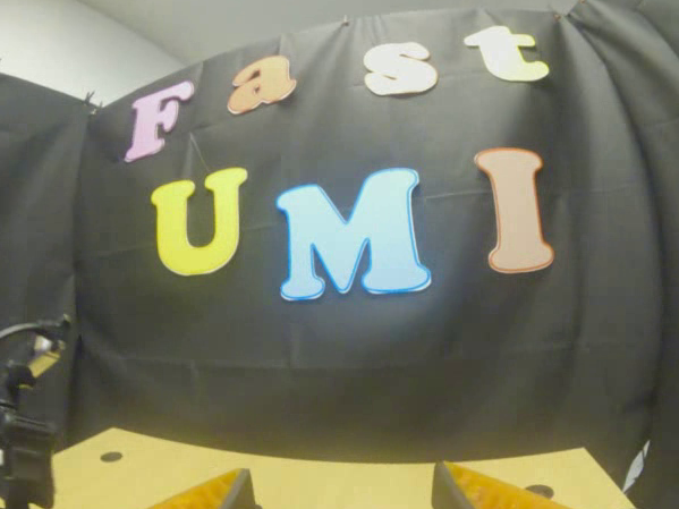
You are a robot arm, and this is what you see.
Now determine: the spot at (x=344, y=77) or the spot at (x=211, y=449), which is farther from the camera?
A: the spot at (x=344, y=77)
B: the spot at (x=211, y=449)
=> A
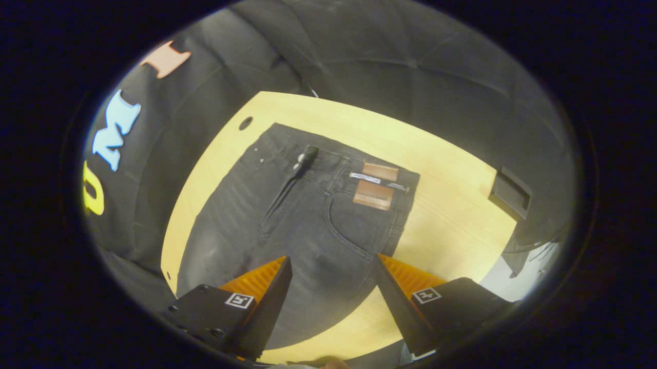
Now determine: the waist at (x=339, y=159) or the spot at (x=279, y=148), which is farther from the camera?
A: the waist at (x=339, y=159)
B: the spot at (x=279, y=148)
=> B
